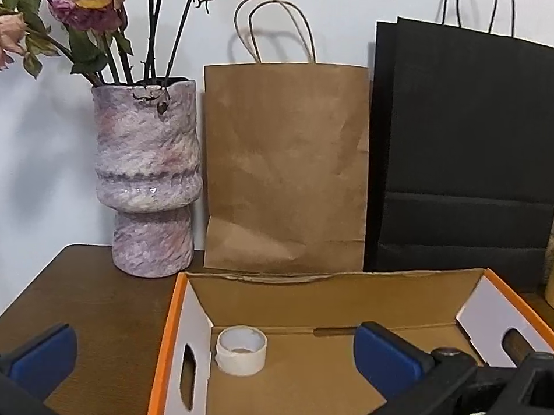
Please compute the straight-line distance between the brown paper bag at 285,167 and the black paper bag at 468,146. No need to be exact.
23 centimeters
Please compute the straight-line distance between the white tape roll at 240,350 and the open cardboard box at 335,282. No need to be exact.
12 centimeters
What depth would a depth sensor at the camera report for the black paper bag at 468,146? No need to be exact.
44 centimeters
How broad is the white tape roll? No need to be exact.
5 centimeters
